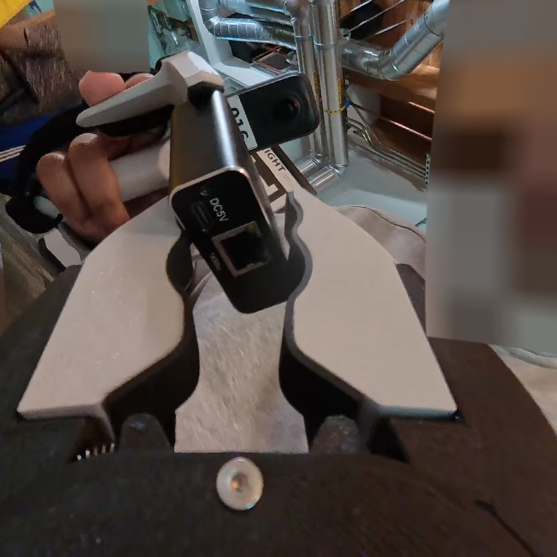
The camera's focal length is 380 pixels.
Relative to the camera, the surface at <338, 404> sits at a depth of 7.2 cm.
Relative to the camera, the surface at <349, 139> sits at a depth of 363.7 cm.
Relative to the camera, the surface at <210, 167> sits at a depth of 9.5 cm.
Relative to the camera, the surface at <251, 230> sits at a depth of 10.5 cm.
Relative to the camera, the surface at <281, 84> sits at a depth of 24.5 cm.
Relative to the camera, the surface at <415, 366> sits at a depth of 7.5 cm.
